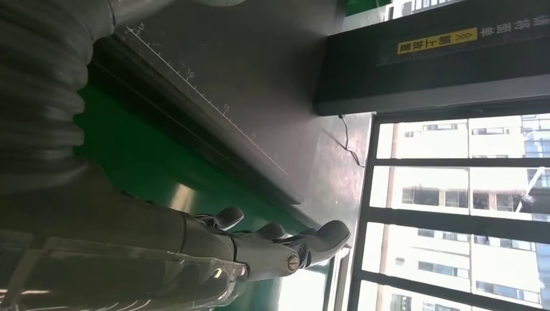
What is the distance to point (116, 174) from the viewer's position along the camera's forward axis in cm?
23.4

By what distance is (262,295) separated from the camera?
16.06 inches
